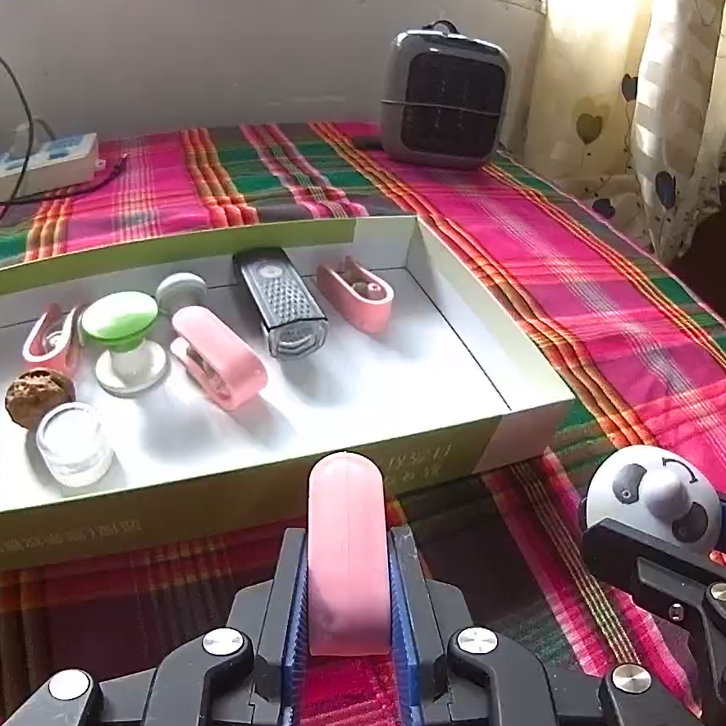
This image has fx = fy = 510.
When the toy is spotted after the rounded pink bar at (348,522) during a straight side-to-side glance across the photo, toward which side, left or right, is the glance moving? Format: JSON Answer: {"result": "right"}
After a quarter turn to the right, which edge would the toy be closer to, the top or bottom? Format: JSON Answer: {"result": "bottom"}
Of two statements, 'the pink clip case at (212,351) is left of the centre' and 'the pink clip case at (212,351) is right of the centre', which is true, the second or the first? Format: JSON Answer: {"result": "the first"}
